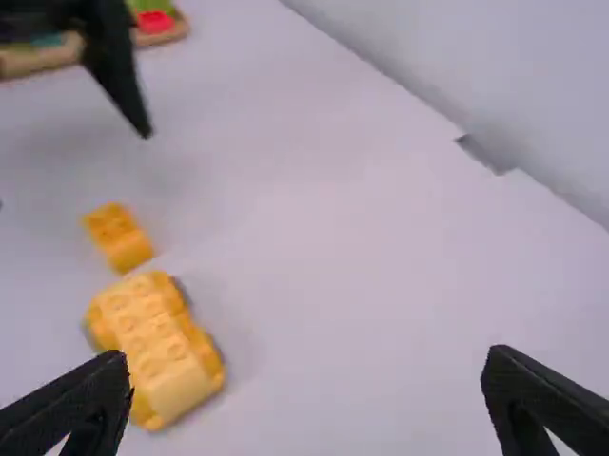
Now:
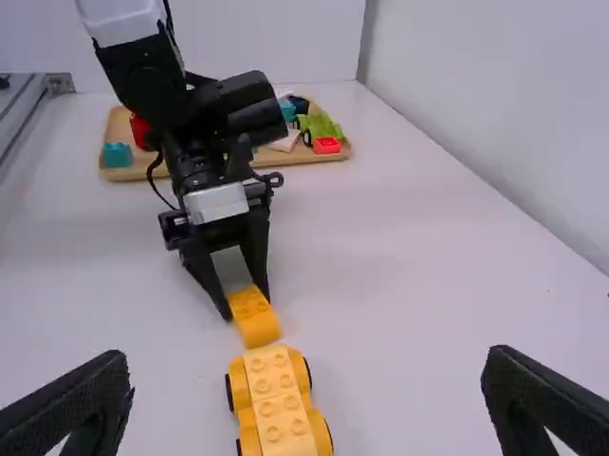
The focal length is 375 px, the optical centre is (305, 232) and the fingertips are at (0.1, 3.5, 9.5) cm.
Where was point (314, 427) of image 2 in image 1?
[195, 345]
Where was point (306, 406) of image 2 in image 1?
[183, 327]
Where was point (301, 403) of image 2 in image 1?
[175, 327]
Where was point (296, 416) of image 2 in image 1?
[172, 342]
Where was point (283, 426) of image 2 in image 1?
[160, 356]
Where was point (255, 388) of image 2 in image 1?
[119, 327]
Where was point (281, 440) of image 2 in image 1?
[159, 371]
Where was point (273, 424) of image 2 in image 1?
[147, 358]
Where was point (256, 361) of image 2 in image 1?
[115, 298]
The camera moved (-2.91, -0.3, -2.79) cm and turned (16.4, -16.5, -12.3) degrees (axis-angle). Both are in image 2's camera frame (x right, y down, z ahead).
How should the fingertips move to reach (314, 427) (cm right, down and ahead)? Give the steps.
Same point in image 1: (195, 345)
Lens distortion: small
With the camera's turn undone = (195, 345) rotated by (-16.4, 16.5, 12.3) degrees = (264, 449)
Parallax in x = 264 - 314 = -50 px
Pixels from centre = 264 - 305 = -41 px
Depth = (focal length * move right - pixels from centre * move ahead) / parallax = (375 * (-2.91) - (-41) * (-2.79)) / (-50) = (-1091.25 - 114.39) / (-50) = -1205.64 / (-50) = 24.1 cm
Right of the camera = (x - centre x) * depth / focal length = (314 - 305) * 24.1 / 375 = 0.6 cm
Down from the camera = (y - centre y) * depth / focal length = (427 - 232) * 24.1 / 375 = 12.5 cm
From the fingertips = (right, down, depth) - fingertips = (0.6, 12.5, 24.1) - (0.1, 3.5, 9.5) = (0.5, 9.0, 14.6) cm
Between the fingers? no
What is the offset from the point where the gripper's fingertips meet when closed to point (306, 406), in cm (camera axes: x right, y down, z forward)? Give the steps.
Same point in image 1: (183, 327)
Lens distortion: small
With the camera's turn undone = (183, 327) rotated by (-16.4, 16.5, 12.3) degrees = (258, 424)
Parallax in x = 258 - 306 = -48 px
Pixels from centre = 258 - 305 = -47 px
Depth = (focal length * move right - pixels from centre * move ahead) / parallax = (375 * (-2.91) - (-47) * (-2.79)) / (-48) = (-1091.25 - 131.13) / (-48) = -1222.38 / (-48) = 25.5 cm
Right of the camera = (x - centre x) * depth / focal length = (306 - 305) * 25.5 / 375 = 0.1 cm
Down from the camera = (y - centre y) * depth / focal length = (406 - 232) * 25.5 / 375 = 11.8 cm
From the fingertips = (right, down, depth) - fingertips = (0.1, 11.8, 25.5) - (0.1, 3.5, 9.5) = (0.0, 8.3, 16.0) cm
Between the fingers? no
